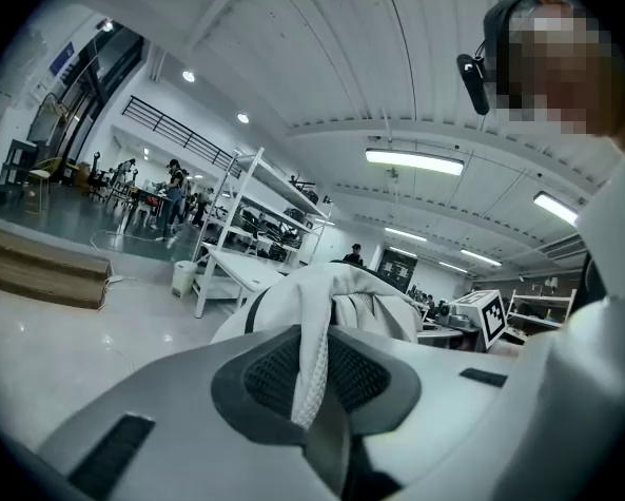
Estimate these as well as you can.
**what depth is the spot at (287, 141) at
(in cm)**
Maybe 246 centimetres.

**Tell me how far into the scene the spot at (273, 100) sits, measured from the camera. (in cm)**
It's roughly 175 centimetres from the lens.

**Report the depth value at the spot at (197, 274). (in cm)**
Its depth is about 199 centimetres.

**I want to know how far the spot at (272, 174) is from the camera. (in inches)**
The camera is 74 inches from the spot at (272, 174).

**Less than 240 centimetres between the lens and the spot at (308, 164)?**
no

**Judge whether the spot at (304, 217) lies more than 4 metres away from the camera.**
no

